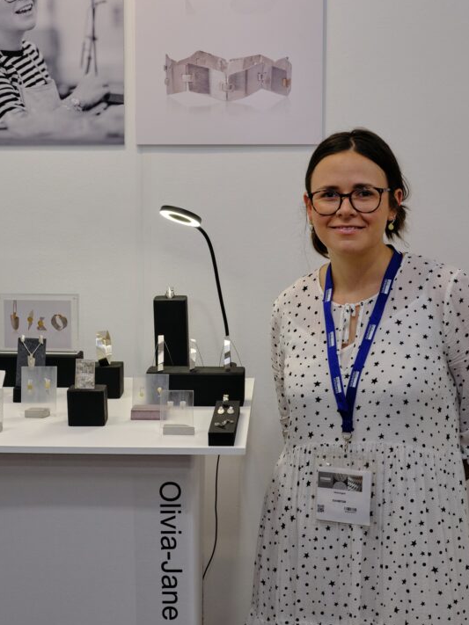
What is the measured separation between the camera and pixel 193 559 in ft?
7.81

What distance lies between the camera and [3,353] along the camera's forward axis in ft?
8.86

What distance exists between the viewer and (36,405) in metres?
2.55

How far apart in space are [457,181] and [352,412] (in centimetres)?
96

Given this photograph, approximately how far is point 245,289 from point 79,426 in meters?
0.79

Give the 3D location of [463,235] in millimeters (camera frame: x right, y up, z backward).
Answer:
(658, 223, -2949)

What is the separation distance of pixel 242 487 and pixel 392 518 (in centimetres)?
92

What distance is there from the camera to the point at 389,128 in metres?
2.91

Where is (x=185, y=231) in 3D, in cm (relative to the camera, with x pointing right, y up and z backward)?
(-15, 24, -299)

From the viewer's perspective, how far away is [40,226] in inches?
118

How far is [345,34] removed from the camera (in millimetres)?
2872

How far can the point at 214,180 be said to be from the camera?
2956mm

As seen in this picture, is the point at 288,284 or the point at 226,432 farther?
the point at 288,284

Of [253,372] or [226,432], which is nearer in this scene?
[226,432]

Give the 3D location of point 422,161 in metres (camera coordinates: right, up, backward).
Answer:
(0.54, 0.43, -2.92)

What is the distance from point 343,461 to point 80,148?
127cm

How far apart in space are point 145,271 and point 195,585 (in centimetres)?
99

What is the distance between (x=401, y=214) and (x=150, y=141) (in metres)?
0.87

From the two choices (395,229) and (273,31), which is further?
(273,31)

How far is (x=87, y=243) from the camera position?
3007mm

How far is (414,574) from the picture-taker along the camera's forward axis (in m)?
2.25
